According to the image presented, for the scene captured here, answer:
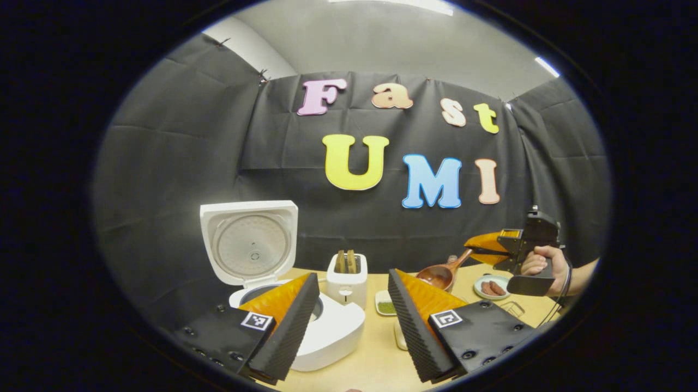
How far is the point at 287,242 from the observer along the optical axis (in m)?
0.46

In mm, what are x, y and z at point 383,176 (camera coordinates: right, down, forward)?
(171, -134, 898)

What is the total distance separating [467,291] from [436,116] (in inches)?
43.35

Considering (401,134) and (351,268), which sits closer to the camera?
(351,268)

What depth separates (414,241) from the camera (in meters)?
0.89

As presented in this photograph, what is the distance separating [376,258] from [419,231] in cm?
28.8

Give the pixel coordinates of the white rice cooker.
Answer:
(327,332)

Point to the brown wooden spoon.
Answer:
(436, 275)

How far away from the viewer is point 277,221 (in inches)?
16.14

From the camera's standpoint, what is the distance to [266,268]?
0.42 metres

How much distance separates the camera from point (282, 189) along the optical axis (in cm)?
89.9

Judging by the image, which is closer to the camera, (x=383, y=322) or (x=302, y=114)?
(x=383, y=322)

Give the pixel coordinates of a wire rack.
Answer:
(511, 308)

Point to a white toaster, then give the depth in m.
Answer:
(346, 277), 0.510 m

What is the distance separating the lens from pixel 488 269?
26.61 inches

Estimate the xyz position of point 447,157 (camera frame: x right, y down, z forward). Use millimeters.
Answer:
(559, -272, 868)

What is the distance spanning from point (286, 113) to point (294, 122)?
104 millimetres

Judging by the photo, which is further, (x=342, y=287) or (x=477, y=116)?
(x=477, y=116)

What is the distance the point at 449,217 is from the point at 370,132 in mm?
704

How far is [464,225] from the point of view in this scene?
0.84 m

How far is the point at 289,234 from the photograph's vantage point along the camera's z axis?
45.5cm
